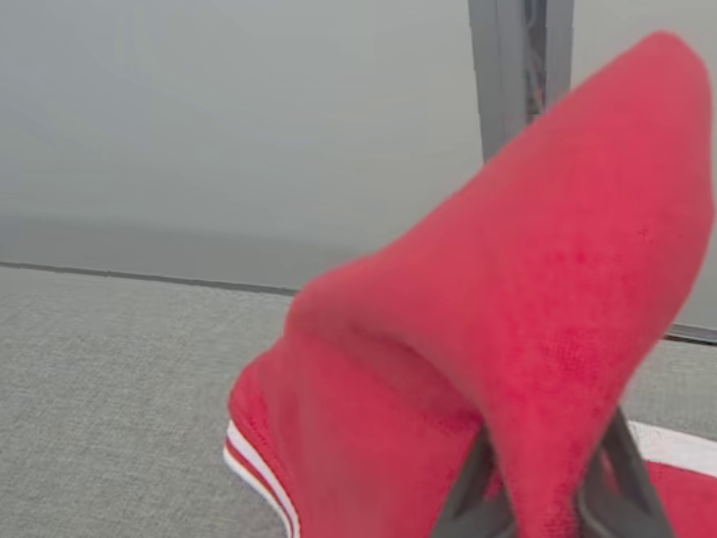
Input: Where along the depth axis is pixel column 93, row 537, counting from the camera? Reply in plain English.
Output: It's about 28.0 centimetres away.
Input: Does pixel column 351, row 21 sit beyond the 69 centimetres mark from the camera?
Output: no
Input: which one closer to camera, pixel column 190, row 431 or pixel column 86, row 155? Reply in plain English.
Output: Pixel column 190, row 431, it seems.
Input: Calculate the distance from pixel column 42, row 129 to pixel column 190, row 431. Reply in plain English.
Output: My estimate is 47.9 centimetres.
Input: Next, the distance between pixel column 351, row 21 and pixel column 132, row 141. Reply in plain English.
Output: Around 26.4 centimetres, point to point.
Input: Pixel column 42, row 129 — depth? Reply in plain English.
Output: The camera is 69.5 centimetres from pixel column 42, row 129.
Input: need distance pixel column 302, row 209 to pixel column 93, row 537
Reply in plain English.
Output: Somewhere around 41.7 centimetres.
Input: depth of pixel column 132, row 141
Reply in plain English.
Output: Roughly 66.8 centimetres from the viewpoint.
